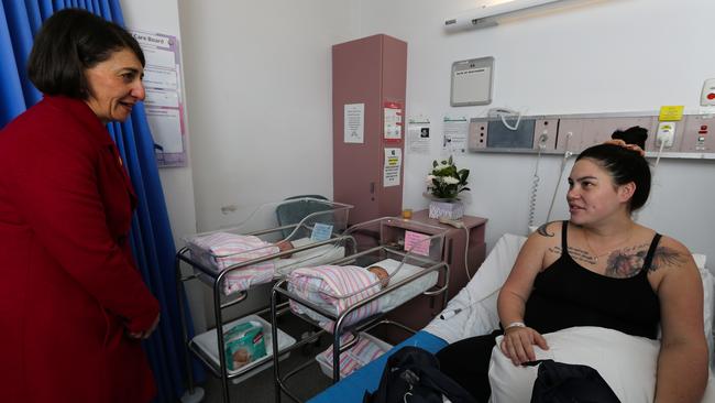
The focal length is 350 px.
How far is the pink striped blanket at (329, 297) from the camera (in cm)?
130.8
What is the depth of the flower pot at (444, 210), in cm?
225.0
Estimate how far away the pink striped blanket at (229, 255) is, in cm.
153.9
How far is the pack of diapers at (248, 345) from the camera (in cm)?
167.7
